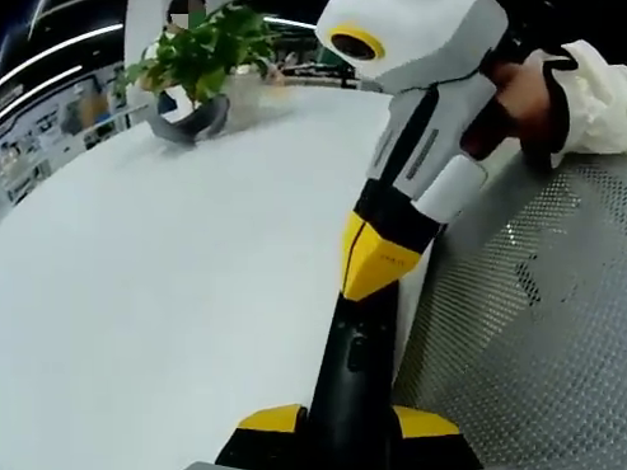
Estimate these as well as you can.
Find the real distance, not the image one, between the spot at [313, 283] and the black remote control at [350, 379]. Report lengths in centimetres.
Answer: roughly 8.7 centimetres
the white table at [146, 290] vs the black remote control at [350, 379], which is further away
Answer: the white table
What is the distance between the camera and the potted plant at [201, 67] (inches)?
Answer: roughly 17.8 inches
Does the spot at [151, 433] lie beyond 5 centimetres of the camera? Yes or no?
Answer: yes
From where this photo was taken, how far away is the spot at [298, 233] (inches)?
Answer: roughly 9.4 inches
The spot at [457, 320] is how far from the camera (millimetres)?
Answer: roughly 151 millimetres
